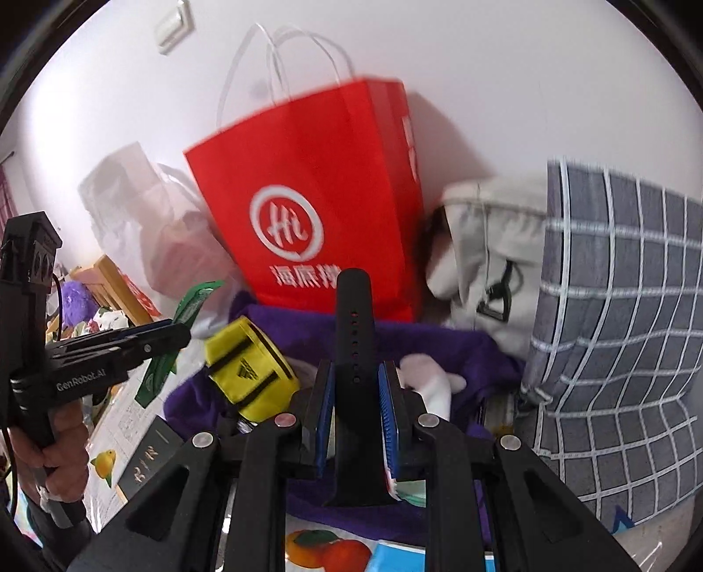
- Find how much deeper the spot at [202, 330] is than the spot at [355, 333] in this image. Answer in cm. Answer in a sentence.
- Compared with the spot at [355, 333], the spot at [202, 330] is farther from the lens by 24.1 centimetres.
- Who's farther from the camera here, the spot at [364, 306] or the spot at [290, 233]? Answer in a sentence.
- Between the spot at [364, 306] and the spot at [290, 233], the object deeper in the scene is the spot at [290, 233].
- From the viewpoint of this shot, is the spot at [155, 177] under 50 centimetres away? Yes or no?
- Yes.
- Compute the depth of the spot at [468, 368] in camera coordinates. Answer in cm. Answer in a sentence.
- The camera is separated from the spot at [468, 368] by 23.6 centimetres.
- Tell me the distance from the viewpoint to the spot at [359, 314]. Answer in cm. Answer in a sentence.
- The spot at [359, 314] has a depth from the camera of 13.3 centimetres.
